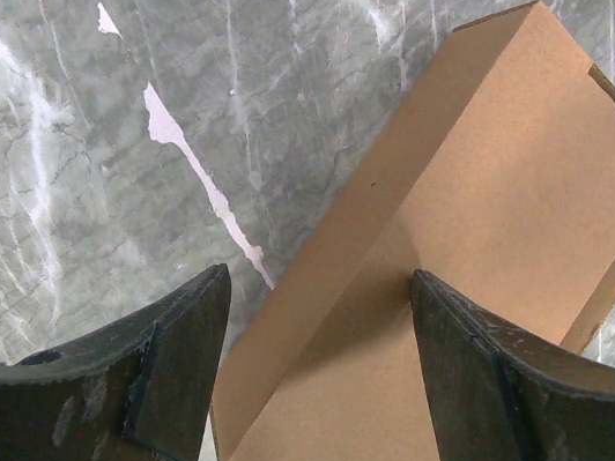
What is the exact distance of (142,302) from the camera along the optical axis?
176mm

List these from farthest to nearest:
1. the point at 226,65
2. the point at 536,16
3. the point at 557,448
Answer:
the point at 226,65
the point at 536,16
the point at 557,448

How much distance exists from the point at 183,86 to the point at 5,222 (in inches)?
3.03

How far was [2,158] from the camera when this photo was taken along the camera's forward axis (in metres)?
0.153

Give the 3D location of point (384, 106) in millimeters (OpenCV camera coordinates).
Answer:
(32, -51, 186)

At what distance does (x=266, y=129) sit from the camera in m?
0.175

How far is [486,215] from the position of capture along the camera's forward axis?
15.0 cm

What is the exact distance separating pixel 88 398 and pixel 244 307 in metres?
0.121

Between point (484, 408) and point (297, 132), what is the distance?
0.125 meters

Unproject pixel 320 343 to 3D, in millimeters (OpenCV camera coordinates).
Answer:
(4, 35, 141)

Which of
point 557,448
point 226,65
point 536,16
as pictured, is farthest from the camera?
point 226,65

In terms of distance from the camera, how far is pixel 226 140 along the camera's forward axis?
17.2cm

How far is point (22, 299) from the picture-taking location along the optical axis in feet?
0.539

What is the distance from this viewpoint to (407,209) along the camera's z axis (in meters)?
0.142

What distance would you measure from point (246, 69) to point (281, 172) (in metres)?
0.041

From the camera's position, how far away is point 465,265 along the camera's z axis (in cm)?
15.2

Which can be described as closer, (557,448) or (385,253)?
(557,448)

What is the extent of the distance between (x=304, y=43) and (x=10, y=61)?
3.93 inches

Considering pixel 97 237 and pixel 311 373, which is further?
pixel 97 237

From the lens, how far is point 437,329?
0.379 ft

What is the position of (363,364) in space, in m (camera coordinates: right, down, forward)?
(0.018, 0.043, 0.146)

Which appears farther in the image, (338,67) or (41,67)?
(338,67)

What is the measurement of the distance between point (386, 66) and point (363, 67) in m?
0.010
